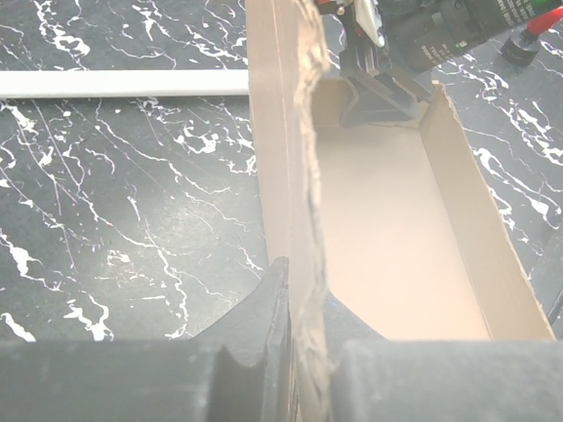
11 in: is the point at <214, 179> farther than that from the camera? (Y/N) Y
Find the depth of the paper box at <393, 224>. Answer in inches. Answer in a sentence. I'd estimate 15.3 in.
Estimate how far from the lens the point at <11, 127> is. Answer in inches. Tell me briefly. Estimated at 16.6 in.
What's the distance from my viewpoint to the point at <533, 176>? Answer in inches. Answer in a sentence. I'd say 17.1 in.
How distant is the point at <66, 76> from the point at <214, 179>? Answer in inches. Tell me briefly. About 7.1 in.
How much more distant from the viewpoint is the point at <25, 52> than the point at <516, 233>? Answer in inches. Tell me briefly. Close to 2.6 in.
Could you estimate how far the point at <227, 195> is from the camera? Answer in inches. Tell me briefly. Estimated at 15.8 in.
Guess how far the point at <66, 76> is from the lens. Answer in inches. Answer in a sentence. The depth is 16.6 in.
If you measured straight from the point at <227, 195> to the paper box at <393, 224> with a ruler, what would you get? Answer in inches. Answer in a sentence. They're about 6.2 in apart.
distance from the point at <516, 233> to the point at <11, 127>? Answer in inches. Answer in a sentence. They're about 19.9 in apart.
